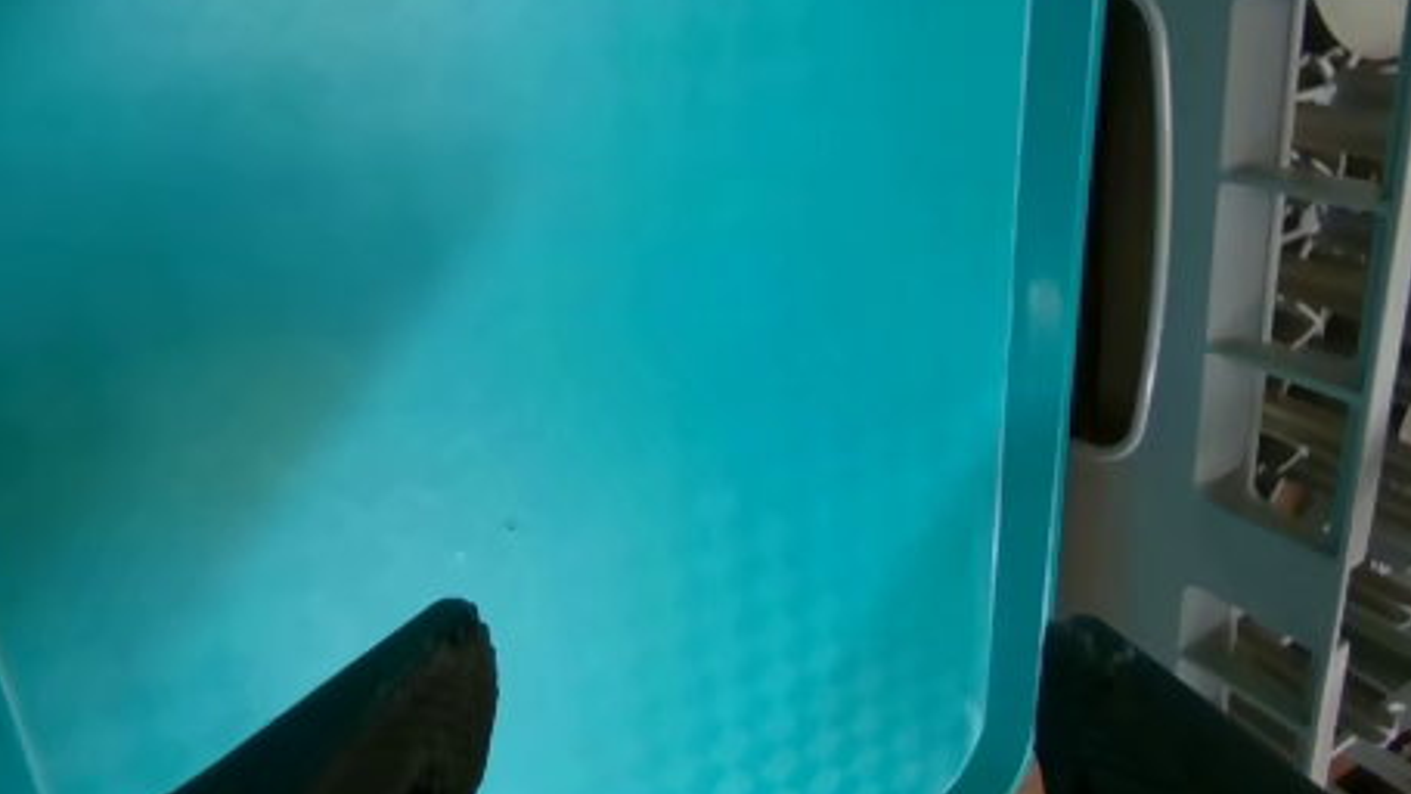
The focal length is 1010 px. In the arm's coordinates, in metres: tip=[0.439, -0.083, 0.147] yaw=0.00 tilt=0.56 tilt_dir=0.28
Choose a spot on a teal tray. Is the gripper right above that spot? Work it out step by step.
Teal tray: pixel (432, 134)
Where the gripper would land: (403, 268)
Gap right in the image ≈ 0.009 m
Gap up in the image ≈ 0.028 m
Image right, in the arm's axes = (cos(yaw), sin(yaw)) = (cos(0.00), sin(0.00)) = (1.000, 0.000)
Image up, in the arm's axes = (-sin(yaw), cos(yaw)) = (0.000, 1.000)
Move = gap right · image right + gap up · image up = 0.009 · (1.000, 0.000) + 0.028 · (0.000, 1.000) = (0.009, 0.028) m
Goal = tip + move = (0.439, -0.083) + (0.009, 0.028) = (0.448, -0.055) m
Length of the move = √(0.009² + 0.028²) = 0.029 m
Lined up (within 0.02 m)? 0.029 ≥ 0.02, so no
